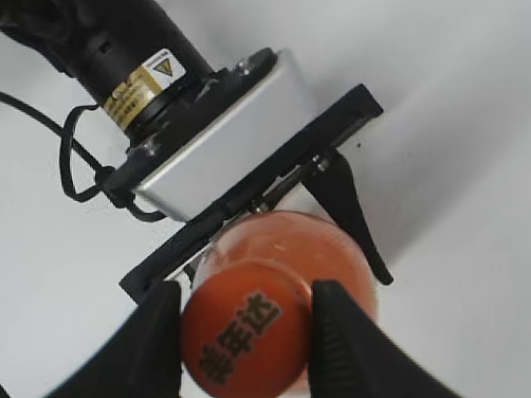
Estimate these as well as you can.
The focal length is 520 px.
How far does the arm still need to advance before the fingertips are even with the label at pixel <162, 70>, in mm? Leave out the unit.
199
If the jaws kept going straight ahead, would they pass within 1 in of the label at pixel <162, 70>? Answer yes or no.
No
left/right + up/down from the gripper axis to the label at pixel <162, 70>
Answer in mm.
left: 44; up: 26
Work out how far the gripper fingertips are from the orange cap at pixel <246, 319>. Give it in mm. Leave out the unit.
13
